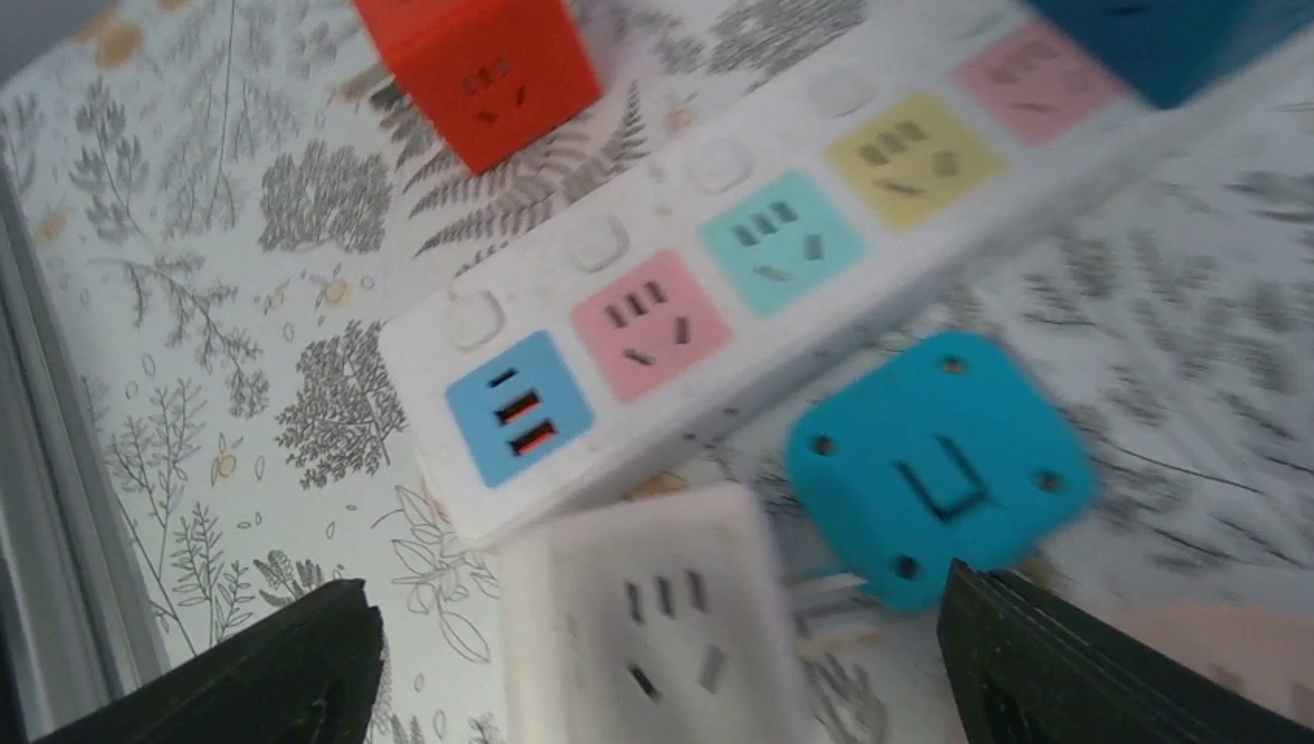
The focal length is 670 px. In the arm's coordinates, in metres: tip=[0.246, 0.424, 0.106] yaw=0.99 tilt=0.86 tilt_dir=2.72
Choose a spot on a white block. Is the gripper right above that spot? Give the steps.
White block: pixel (651, 622)
Where the gripper would land: (708, 624)
Error right in the picture ~ -0.012 m
Error up in the picture ~ 0.000 m
Picture right, in the arm's axes = (cos(yaw), sin(yaw)) = (cos(0.99), sin(0.99)) = (0.549, 0.836)
Picture up, in the arm's axes = (-sin(yaw), cos(yaw)) = (-0.836, 0.549)
Move = error right * picture right + error up * picture up = -0.012 * (0.549, 0.836) + 0.000 * (-0.836, 0.549) = (-0.007, -0.010) m
Target = tip + move = (0.246, 0.424) + (-0.007, -0.010) = (0.239, 0.414) m
Length of the move = sqrt((-0.007)**2 + (-0.010)**2) = 0.012 m
Lined up (within 0.02 m)? 0.012 < 0.02, so yes
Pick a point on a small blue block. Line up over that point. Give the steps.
Small blue block: pixel (930, 462)
Where the gripper would land: (708, 624)
Error right in the picture ~ 0.051 m
Error up in the picture ~ 0.039 m
Picture right, in the arm's axes = (cos(yaw), sin(yaw)) = (cos(0.99), sin(0.99)) = (0.549, 0.836)
Picture up, in the arm's axes = (-sin(yaw), cos(yaw)) = (-0.836, 0.549)
Move = error right * picture right + error up * picture up = 0.051 * (0.549, 0.836) + 0.039 * (-0.836, 0.549) = (-0.005, 0.064) m
Target = tip + move = (0.246, 0.424) + (-0.005, 0.064) = (0.241, 0.488) m
Length of the move = sqrt((-0.005)**2 + 0.064**2) = 0.064 m
Already lined up (within 0.02 m)? 0.064 >= 0.02, so no
